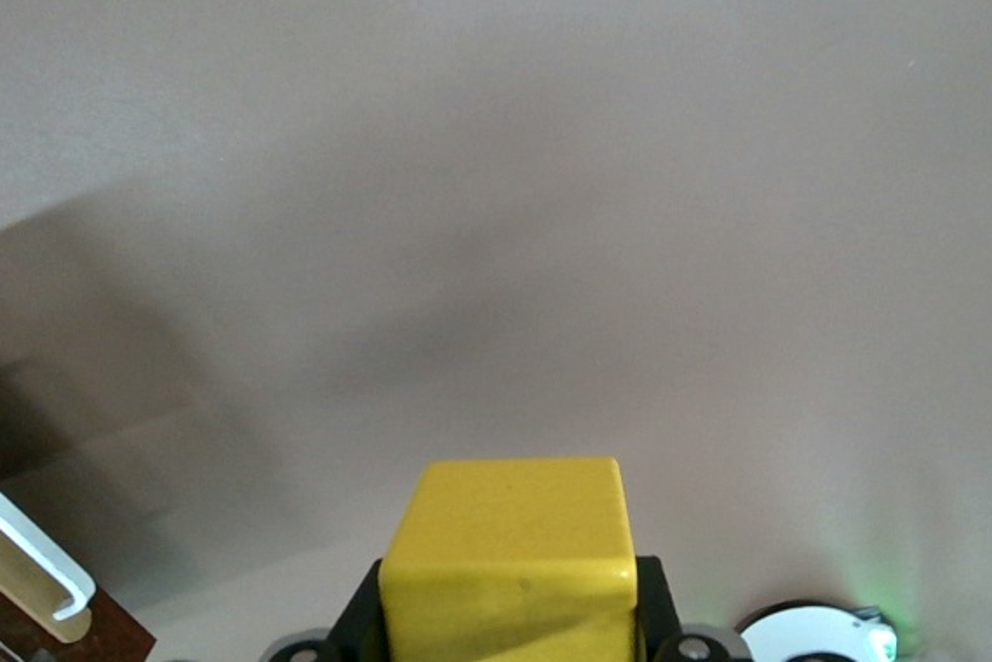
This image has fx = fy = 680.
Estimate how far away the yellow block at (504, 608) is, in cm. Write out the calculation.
True size ≈ 4.6 cm
Opposite edges: (385, 608), (632, 608)
Apparent size = 632 - 385 = 247 px
Depth = focal length · true size / apparent size = 680 · 4.6 / 247 = 12.7 cm
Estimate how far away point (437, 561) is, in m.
0.124
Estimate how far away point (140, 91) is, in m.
0.432
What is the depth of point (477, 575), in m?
0.122
